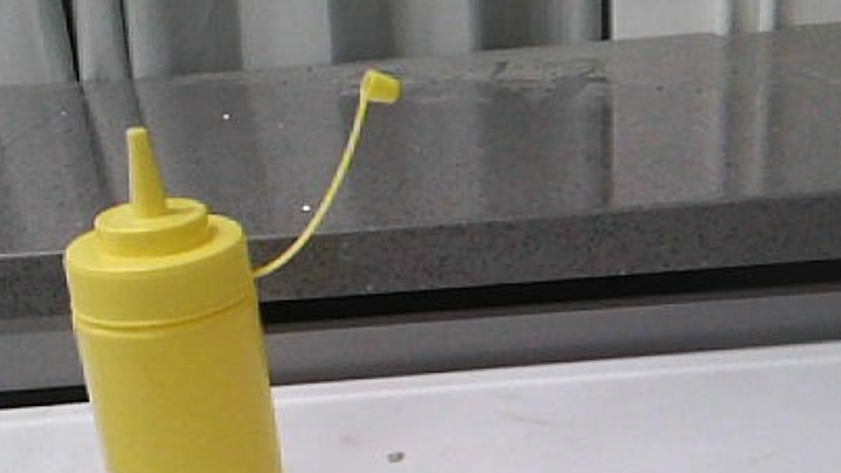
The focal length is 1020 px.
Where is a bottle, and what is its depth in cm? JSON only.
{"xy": [167, 330], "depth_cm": 32.6}
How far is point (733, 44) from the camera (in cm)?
107.2
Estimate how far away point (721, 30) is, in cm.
116.0
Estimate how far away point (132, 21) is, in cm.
115.6
